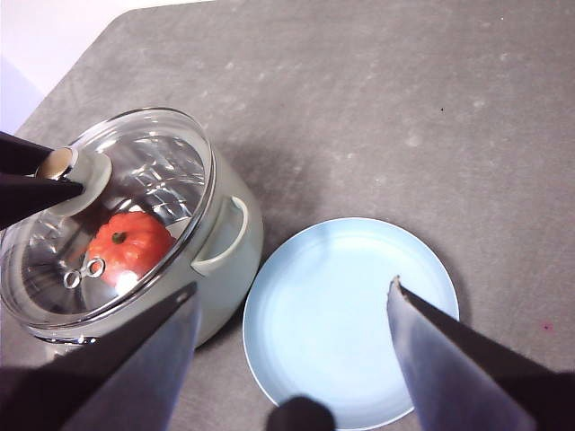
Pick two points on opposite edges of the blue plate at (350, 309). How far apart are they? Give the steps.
Actual span ≈ 17.8 cm
Edge pixels: (308, 395), (394, 225)
Apparent span = √((394 - 308)² + (395 - 225)²) = 191 px
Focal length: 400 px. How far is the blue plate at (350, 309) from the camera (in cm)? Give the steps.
Distance from the camera = focal length × actual span / apparent span = 400 × 17.8 / 191 = 37.3 cm
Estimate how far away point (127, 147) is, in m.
0.454
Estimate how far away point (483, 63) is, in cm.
50.7
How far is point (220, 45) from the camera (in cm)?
74.2
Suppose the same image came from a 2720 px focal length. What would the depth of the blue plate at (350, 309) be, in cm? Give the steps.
Distance from the camera = focal length × actual span / apparent span = 2720 × 17.8 / 191 = 253.5 cm
